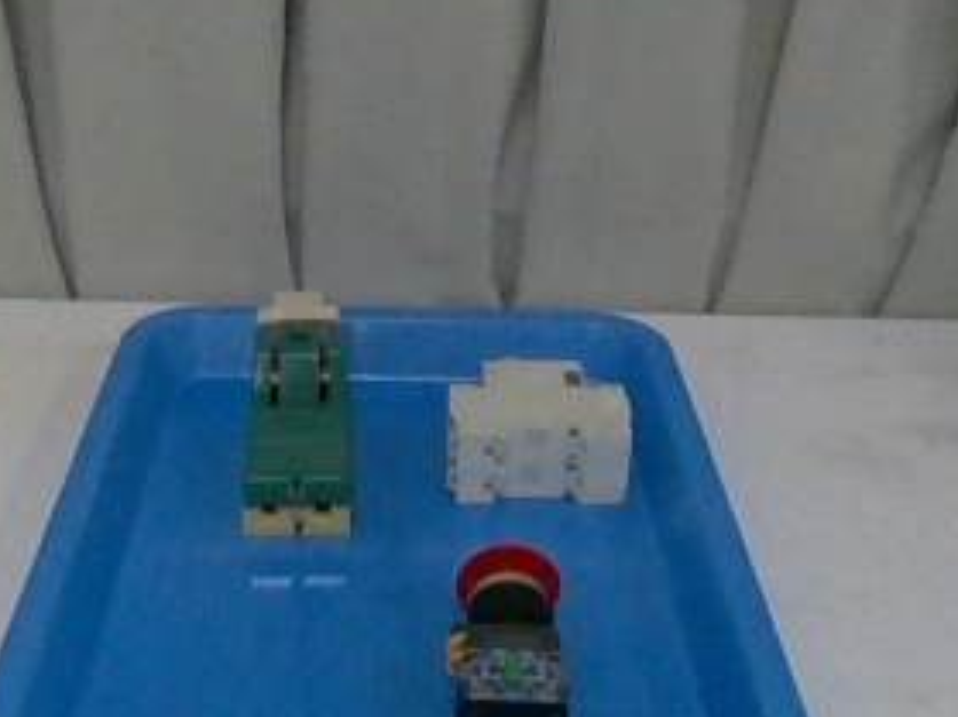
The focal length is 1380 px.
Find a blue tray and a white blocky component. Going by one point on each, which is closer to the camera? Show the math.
Blue tray: at (194, 667), depth ≈ 49.5 cm
White blocky component: at (537, 433), depth ≈ 57.1 cm
Compare the depths: 49.5 < 57.1
Answer: blue tray
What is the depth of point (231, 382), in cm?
66.9
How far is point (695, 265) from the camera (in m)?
0.723
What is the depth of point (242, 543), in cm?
55.9
